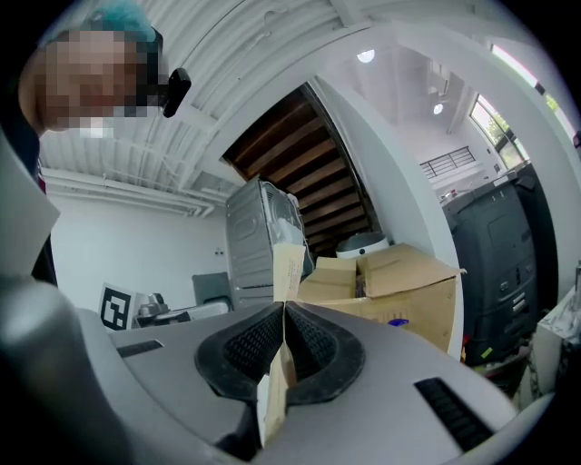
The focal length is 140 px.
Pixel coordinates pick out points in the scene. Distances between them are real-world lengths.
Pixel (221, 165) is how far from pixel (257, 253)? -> Going straight from pixel (257, 253) to pixel (221, 165) covers 132 cm.
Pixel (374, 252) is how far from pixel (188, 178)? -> Going straight from pixel (188, 178) to pixel (374, 252) covers 212 cm.
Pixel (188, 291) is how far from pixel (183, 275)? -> Going straight from pixel (183, 275) to pixel (188, 291) covers 26 cm.
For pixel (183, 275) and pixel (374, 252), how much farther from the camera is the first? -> Along the depth axis, pixel (183, 275) lies beyond pixel (374, 252) by 103 cm.
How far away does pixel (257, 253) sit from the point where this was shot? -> The photo places pixel (257, 253) at a depth of 94 cm.
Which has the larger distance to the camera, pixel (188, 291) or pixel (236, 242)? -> Of pixel (188, 291) and pixel (236, 242), the one farther from the camera is pixel (188, 291).
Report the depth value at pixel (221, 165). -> Pixel (221, 165) appears at a camera distance of 152 cm.
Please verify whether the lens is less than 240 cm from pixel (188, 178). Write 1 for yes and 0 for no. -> 1
